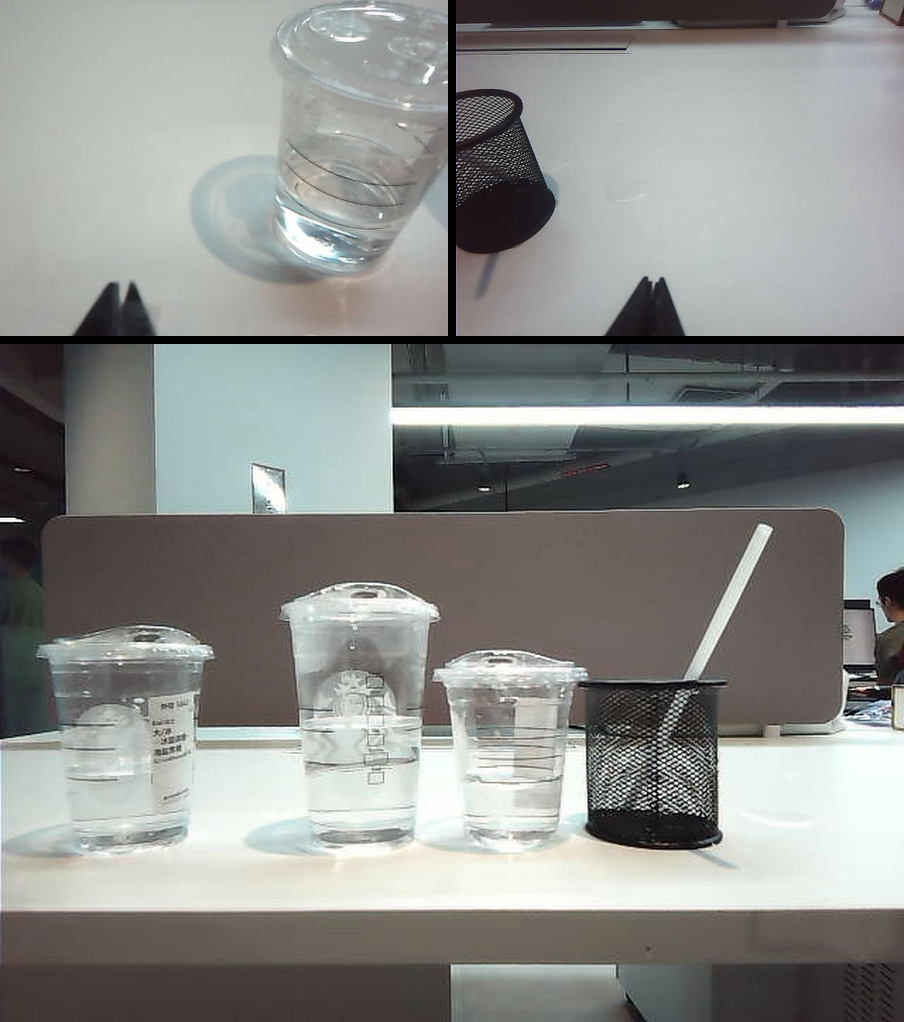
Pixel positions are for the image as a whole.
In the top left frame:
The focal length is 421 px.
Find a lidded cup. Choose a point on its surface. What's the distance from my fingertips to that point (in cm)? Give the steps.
Where the fingertips would meet: at (122, 299), depth: about 9.5 cm
Lidded cup: at (361, 138), depth: about 17.1 cm
Ahead = object depth - fingertip depth = 17.1 - 9.5 = 7.6 cm
Right of the fingertips: about 8.9 cm
Down from the fingertips: about -3.4 cm
Distance = sqrt(ahead^2 + right^2 + down^2) = sqrt(7.6^2 + 8.9^2 + (-3.4)^2) = 12.2 cm
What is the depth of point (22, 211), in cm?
27.8
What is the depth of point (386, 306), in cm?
22.0
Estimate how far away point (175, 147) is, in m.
0.324
